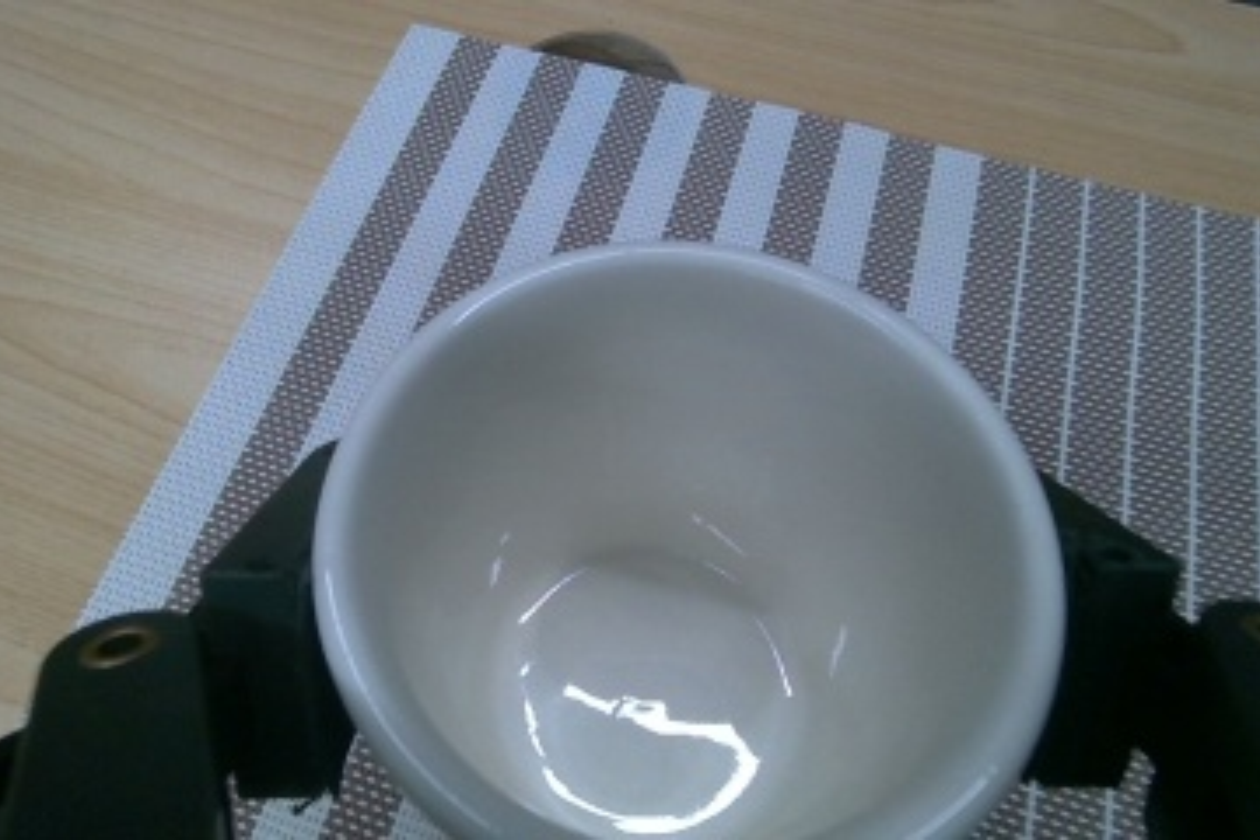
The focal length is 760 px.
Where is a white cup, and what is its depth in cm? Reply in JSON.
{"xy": [687, 568], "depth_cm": 11.0}
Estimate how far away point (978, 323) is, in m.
0.167
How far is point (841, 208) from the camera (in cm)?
17.9
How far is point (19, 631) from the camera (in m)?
0.144
